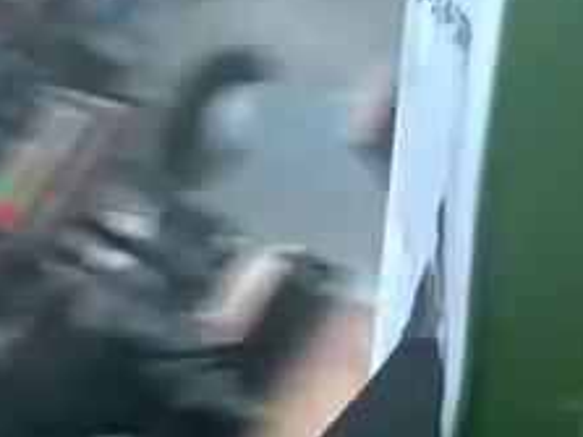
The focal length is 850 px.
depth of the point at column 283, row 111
Roughly 0.547 m
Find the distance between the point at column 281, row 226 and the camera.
Roughly 0.579 m
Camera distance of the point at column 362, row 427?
Roughly 0.077 m
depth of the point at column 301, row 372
Roughly 0.642 m
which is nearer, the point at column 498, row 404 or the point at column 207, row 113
The point at column 498, row 404
